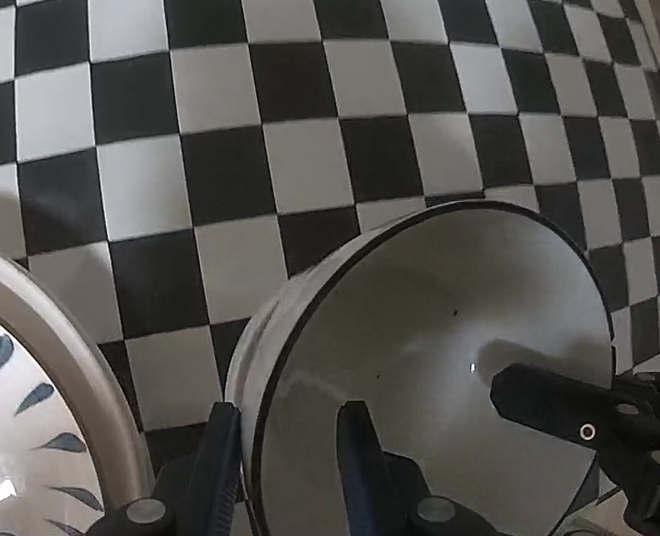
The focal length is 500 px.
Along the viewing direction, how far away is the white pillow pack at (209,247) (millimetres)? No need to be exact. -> Not in frame.
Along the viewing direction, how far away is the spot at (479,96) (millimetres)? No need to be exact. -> 266 millimeters.
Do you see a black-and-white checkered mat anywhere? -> Yes.
